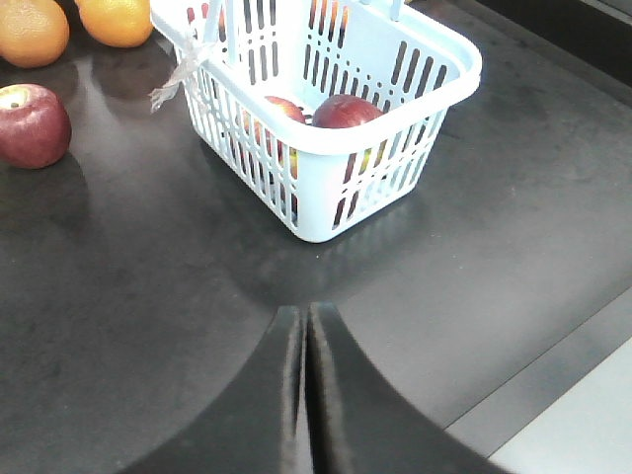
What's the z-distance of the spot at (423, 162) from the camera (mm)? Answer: around 463 mm
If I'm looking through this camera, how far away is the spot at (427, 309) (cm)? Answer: around 41.2 cm
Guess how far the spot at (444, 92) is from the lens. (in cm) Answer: around 37.3 cm
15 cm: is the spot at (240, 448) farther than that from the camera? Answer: no
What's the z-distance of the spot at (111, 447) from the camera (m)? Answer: around 0.330 m
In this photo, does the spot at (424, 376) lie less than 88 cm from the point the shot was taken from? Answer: yes
